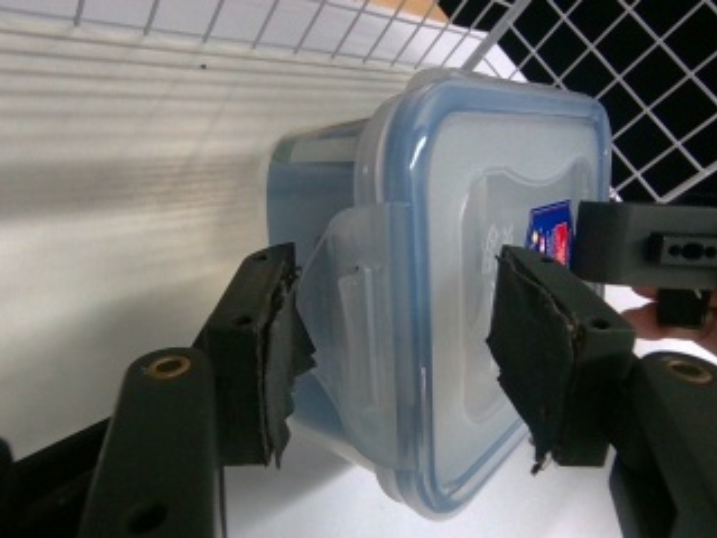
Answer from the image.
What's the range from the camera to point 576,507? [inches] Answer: 8.1 inches
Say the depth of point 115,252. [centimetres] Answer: 13.3 centimetres
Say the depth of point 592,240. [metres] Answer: 0.140 metres
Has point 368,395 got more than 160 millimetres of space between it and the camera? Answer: no
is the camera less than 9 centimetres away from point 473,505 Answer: no
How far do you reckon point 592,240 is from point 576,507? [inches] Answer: 5.1 inches
